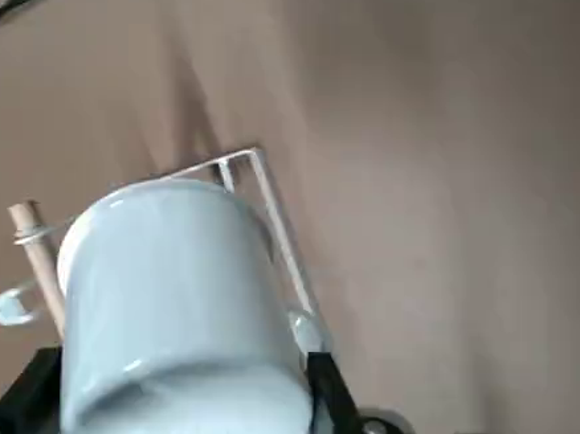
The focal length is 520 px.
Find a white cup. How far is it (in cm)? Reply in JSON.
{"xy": [184, 394], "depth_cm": 11.7}
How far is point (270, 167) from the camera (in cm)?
38.1
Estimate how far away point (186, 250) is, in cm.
13.7
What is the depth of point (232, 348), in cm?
11.6
